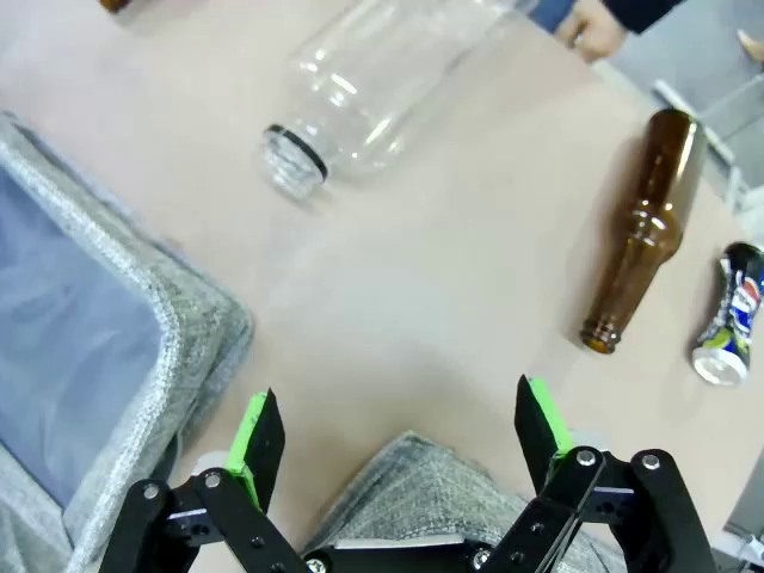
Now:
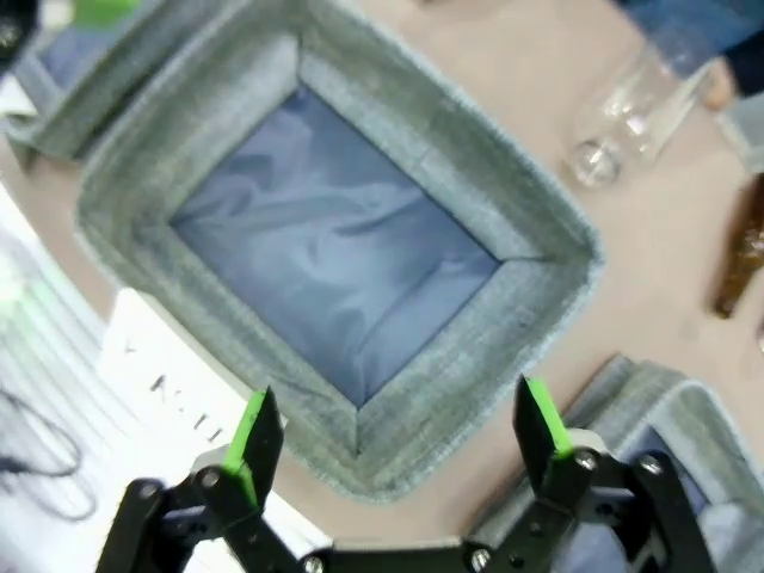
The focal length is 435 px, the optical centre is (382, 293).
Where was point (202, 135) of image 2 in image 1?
out of view
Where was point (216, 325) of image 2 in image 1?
out of view
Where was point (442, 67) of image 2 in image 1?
[129, 86]
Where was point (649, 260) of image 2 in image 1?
[452, 284]
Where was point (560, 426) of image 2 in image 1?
on the gripper
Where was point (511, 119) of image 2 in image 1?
[207, 126]
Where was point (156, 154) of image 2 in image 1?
out of view
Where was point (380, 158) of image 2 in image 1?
[47, 221]
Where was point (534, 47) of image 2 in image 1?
[256, 21]
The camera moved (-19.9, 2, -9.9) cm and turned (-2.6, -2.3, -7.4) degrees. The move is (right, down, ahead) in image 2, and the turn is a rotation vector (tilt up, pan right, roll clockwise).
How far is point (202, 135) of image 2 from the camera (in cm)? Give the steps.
Same point in image 1: out of view, so can't triangulate
Depth ≈ 29.3 cm
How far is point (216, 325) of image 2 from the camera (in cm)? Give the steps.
Same point in image 1: out of view, so can't triangulate
Depth ≈ 30.2 cm
